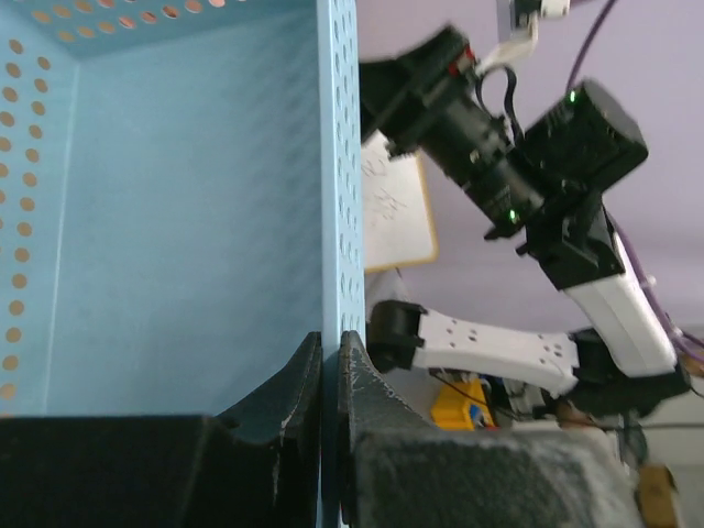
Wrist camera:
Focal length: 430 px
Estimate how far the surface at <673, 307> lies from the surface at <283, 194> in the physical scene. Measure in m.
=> 0.767 m
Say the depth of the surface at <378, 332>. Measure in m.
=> 0.539 m
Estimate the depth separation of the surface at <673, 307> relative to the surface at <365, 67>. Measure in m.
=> 0.409 m
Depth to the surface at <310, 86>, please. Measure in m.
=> 0.232 m
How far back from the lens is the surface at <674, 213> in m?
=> 0.649 m
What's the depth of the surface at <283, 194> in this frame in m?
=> 0.226 m
